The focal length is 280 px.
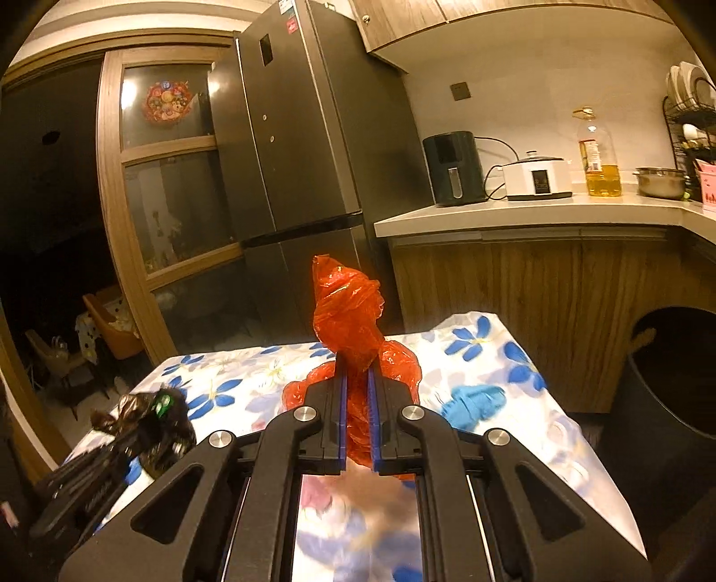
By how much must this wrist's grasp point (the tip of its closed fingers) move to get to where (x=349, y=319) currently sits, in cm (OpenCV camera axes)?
(-0.4, -2.6, -1.8)

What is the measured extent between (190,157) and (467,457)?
1.50m

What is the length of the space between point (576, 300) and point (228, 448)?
83.3 centimetres

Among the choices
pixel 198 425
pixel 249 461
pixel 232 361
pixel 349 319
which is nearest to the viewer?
pixel 249 461

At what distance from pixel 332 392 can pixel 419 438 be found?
1.44 inches

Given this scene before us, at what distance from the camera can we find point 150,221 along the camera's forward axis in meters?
0.95

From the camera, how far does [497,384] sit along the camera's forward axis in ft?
0.96

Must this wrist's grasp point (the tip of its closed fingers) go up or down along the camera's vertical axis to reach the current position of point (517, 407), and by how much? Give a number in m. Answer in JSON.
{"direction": "down", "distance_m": 0.088}

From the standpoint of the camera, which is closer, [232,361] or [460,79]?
[232,361]

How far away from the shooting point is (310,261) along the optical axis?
0.97m

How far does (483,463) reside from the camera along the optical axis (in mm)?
61

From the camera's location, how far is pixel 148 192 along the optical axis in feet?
3.04

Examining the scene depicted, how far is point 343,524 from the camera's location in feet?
0.53

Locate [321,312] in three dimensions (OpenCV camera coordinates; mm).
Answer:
(-14, 8, 112)

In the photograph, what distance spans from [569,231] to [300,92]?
2.910ft

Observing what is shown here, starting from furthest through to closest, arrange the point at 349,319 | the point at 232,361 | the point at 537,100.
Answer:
1. the point at 537,100
2. the point at 232,361
3. the point at 349,319

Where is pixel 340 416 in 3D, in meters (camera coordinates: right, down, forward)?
(-0.005, 0.040, 0.083)

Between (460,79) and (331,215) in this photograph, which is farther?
(460,79)

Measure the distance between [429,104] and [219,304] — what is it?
56.77 inches

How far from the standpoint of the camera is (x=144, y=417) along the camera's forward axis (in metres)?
0.14

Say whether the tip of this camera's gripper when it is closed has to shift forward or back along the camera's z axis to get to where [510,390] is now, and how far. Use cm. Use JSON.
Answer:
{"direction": "forward", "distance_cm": 14.3}

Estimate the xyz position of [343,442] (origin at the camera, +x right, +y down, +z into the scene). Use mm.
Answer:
(-4, 44, 73)

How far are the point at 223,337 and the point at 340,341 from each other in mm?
1365

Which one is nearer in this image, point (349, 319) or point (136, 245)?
point (349, 319)

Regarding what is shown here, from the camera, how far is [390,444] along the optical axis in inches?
2.76

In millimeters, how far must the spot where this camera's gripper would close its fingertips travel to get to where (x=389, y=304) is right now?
840

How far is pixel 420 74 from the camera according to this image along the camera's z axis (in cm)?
103.7
